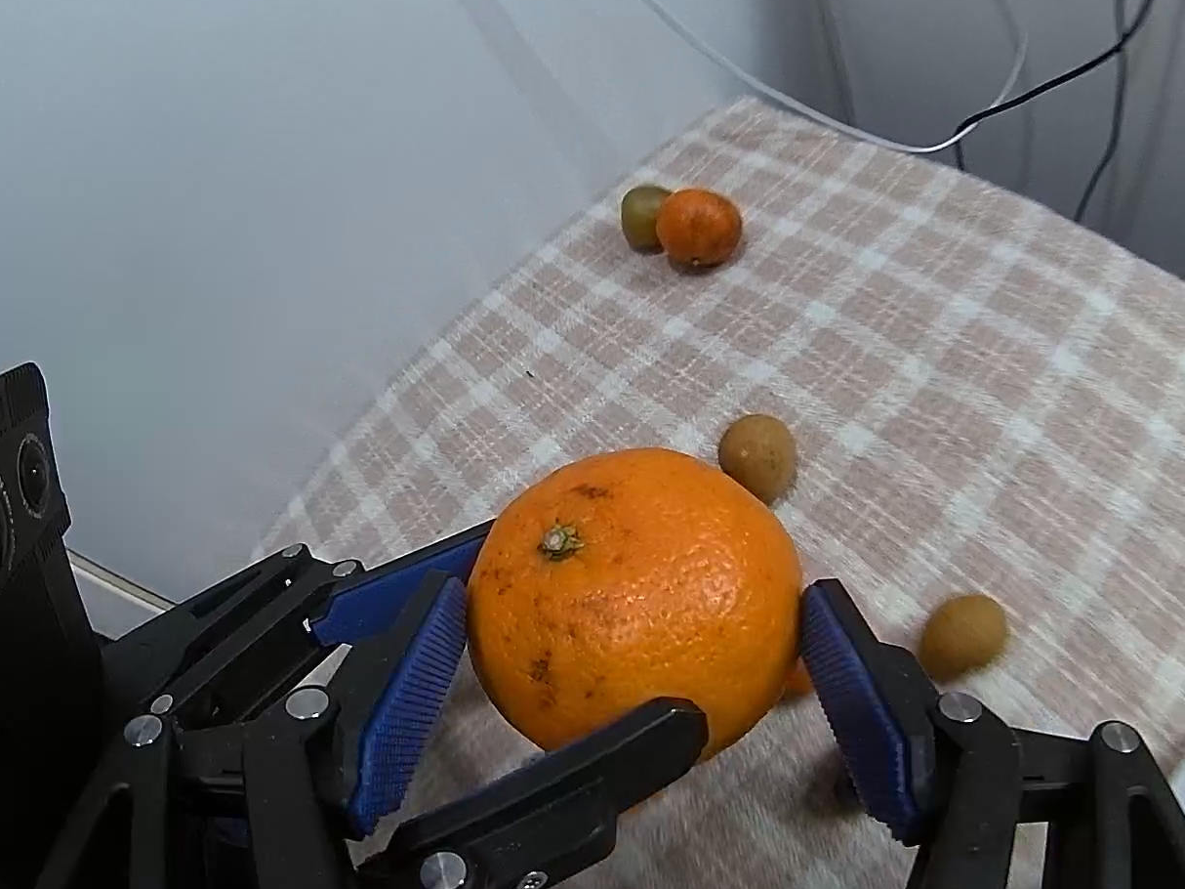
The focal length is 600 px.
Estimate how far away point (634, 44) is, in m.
0.299
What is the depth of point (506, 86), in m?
0.269
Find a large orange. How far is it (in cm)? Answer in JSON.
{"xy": [631, 578], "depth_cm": 10.3}
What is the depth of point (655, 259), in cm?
29.2
